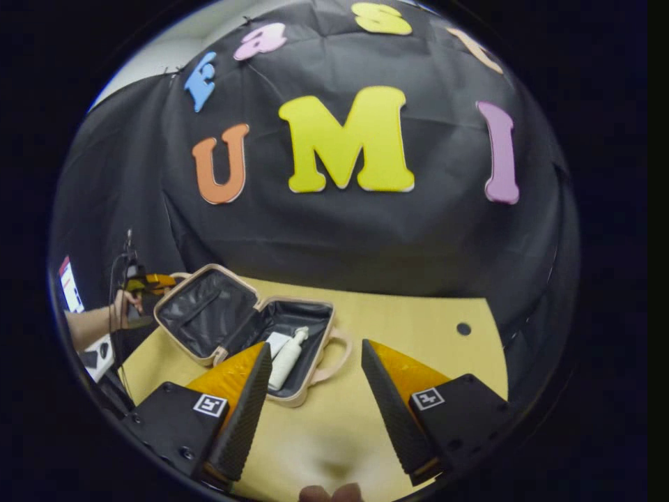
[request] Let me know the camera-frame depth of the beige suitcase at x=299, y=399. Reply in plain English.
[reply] The depth of the beige suitcase at x=299, y=399 is 36.4 centimeters.
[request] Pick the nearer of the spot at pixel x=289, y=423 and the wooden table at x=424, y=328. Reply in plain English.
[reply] In the depth comparison of the spot at pixel x=289, y=423 and the wooden table at x=424, y=328, the closer one is the spot at pixel x=289, y=423.
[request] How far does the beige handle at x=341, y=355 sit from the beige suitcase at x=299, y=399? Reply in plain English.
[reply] Between the beige suitcase at x=299, y=399 and the beige handle at x=341, y=355, the distance is 19.4 centimeters.
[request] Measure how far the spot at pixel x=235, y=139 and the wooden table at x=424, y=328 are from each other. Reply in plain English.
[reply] The 3D distance between the spot at pixel x=235, y=139 and the wooden table at x=424, y=328 comes to 93.8 centimeters.
